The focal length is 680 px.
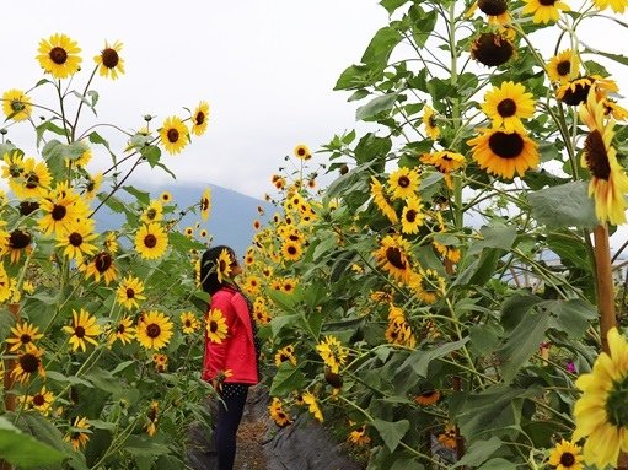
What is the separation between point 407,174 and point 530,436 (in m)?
0.96

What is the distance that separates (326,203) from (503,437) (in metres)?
1.43

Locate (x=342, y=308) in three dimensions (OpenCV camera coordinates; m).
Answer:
(0.16, 0.42, 3.84)

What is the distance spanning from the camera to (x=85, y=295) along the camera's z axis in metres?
2.53

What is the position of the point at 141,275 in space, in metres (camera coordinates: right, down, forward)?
(-0.70, 0.16, 2.70)

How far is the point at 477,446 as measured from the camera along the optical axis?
6.14 ft

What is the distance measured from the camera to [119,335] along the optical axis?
2.46 m

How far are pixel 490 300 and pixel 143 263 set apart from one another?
4.40ft

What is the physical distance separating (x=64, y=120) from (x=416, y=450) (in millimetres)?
1796

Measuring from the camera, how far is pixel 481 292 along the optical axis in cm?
244

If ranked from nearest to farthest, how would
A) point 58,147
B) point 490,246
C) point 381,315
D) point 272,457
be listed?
point 490,246 < point 58,147 < point 381,315 < point 272,457

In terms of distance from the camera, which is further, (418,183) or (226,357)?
(226,357)

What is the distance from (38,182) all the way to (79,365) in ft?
3.85

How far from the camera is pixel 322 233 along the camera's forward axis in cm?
333

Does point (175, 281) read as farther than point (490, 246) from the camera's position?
Yes

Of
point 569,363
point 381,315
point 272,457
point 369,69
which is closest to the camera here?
point 369,69

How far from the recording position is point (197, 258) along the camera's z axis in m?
5.69

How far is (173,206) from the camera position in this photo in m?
3.25

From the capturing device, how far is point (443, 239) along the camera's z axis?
2.04 meters

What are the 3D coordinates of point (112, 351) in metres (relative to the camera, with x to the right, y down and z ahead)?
(-0.93, 0.54, 3.06)

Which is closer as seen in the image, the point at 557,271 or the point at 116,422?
the point at 557,271

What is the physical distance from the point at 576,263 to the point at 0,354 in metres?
1.76

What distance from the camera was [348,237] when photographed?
3.11m
